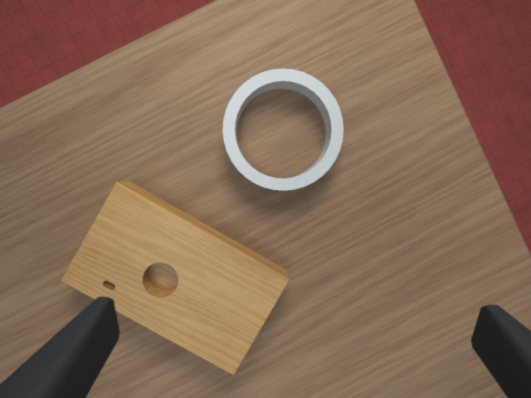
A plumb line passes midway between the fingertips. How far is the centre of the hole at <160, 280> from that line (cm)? 9 centimetres.
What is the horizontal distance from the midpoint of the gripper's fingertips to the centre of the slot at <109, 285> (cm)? 13 centimetres.
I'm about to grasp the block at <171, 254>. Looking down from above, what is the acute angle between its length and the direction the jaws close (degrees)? 29 deg.
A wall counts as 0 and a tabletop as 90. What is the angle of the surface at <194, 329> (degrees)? 90 deg.
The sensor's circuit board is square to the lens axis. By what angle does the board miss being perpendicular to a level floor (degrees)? 87 deg.
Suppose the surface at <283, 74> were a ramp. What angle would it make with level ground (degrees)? 0 deg.
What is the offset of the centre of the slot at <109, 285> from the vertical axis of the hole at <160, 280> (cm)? 4 centimetres.
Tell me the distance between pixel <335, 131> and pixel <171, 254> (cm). 16 centimetres.
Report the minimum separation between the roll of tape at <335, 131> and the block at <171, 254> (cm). 5 centimetres.
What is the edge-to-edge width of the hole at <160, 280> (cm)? 3 centimetres.
